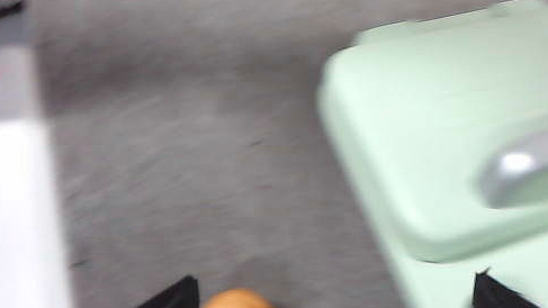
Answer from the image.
In this image, is the lid at 432,99 less than 4.1 inches from the tips of the fingers?

No.

